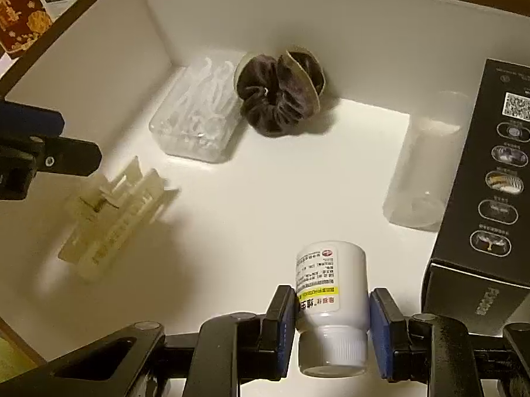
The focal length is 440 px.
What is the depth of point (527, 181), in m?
0.17
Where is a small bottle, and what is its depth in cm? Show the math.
Pixel: (331, 286)
Opposite edges: (330, 240), (334, 377)
Apparent size = sqrt((334 - 330)^2 + (377 - 240)^2) = 137 px
Actual size ≈ 4.1 cm
Depth = focal length * actual size / apparent size = 440 * 4.1 / 137 = 13.2 cm
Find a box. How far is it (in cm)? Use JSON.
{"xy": [491, 236], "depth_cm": 16.5}
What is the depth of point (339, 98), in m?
0.31
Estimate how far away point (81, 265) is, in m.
0.26
